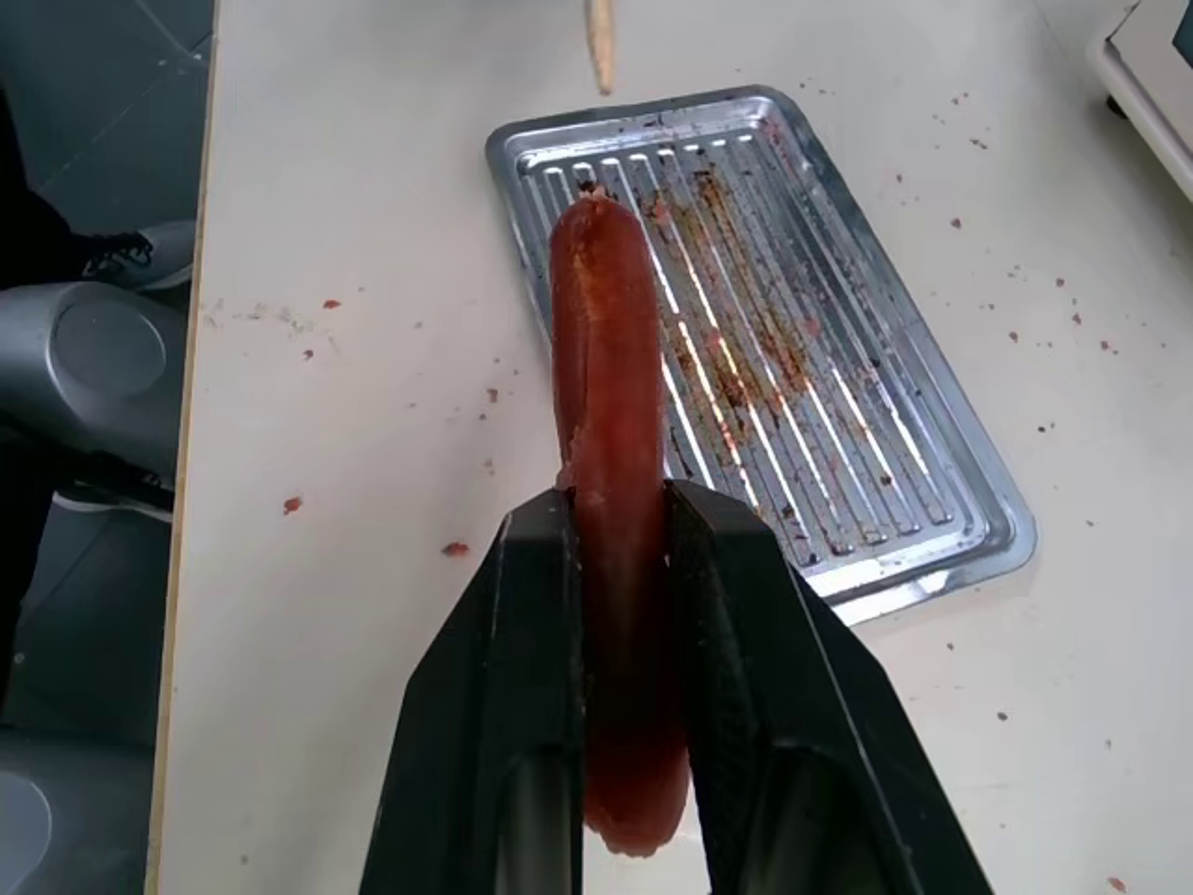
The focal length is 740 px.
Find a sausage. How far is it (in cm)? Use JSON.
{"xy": [614, 560], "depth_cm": 8.7}
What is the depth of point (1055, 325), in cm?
28.7
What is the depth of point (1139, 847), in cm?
21.2
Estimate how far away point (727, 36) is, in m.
0.34
